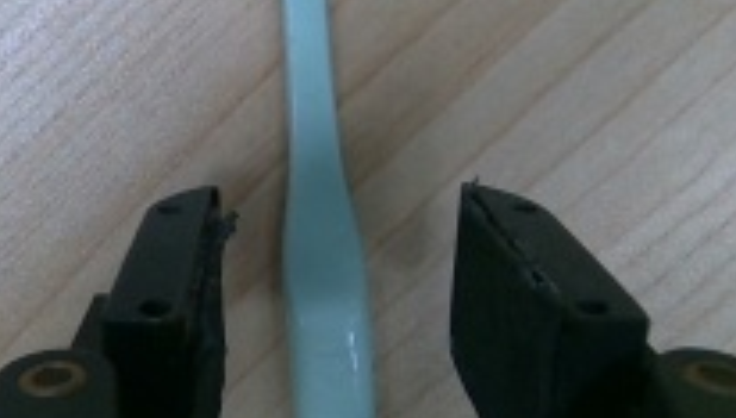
The vector from the point at [330, 380] to the pale green toothbrush located at [312, 101] has a length of 0.042 m.
Relative to the camera, the point at [330, 380] sits at a depth of 0.119 m.
The distance between the lens and the pale green toothbrush located at [312, 101] is 0.111 m.
The point at [730, 262] is at a depth of 0.131 m.
